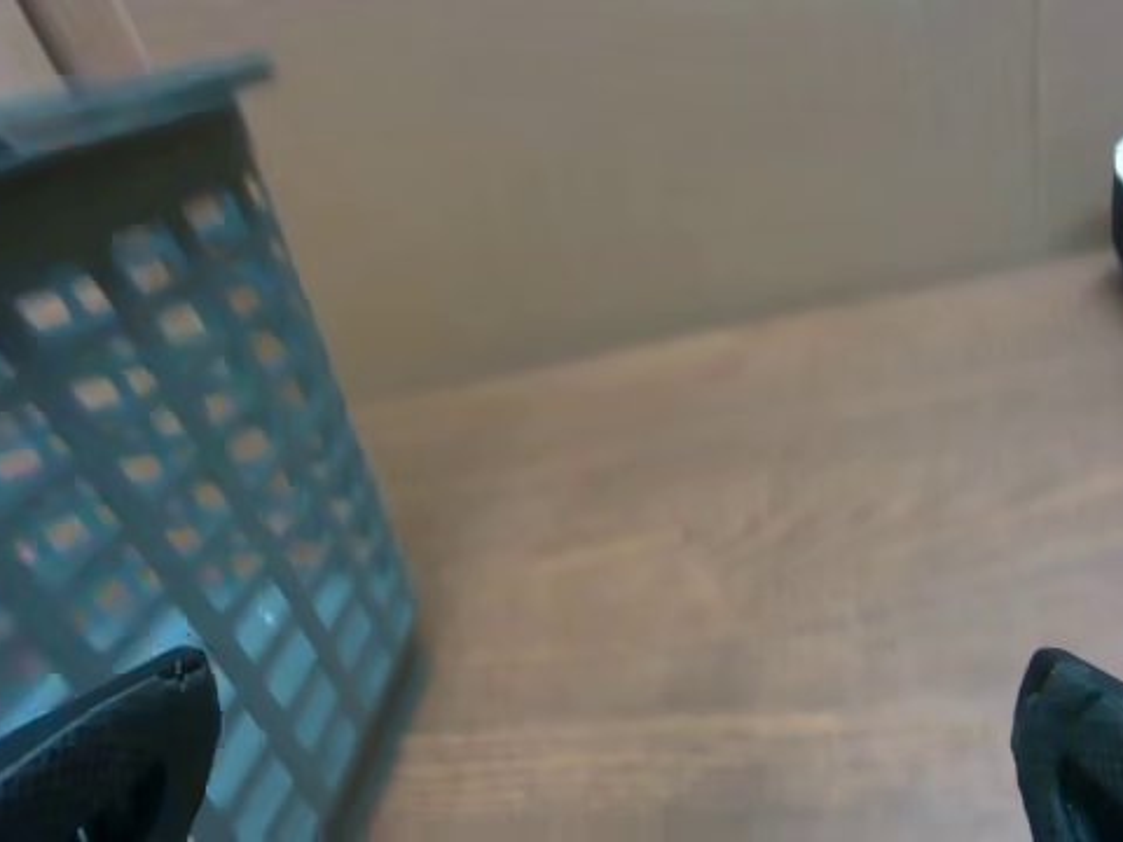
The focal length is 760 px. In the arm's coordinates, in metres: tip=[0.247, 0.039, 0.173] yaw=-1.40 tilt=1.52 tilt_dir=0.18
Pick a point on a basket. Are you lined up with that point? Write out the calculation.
Basket: pixel (108, 468)
Where the gripper would land if lowered straight down: below the image
Offset right in the image ~ -0.134 m
Offset up in the image ~ 0.102 m
Image right, in the arm's axes = (cos(yaw), sin(yaw)) = (cos(-1.40), sin(-1.40)) = (0.170, -0.985)
Image up, in the arm's axes = (-sin(yaw), cos(yaw)) = (0.985, 0.170)
Move = offset right * image right + offset up * image up = -0.134 * (0.170, -0.985) + 0.102 * (0.985, 0.170) = (0.078, 0.149) m
Goal = tip + move = (0.247, 0.039) + (0.078, 0.149) = (0.325, 0.188) m
Length of the move = sqrt(0.078**2 + 0.149**2) = 0.168 m
Lined up (within 0.02 m)? 0.168 >= 0.02, so no
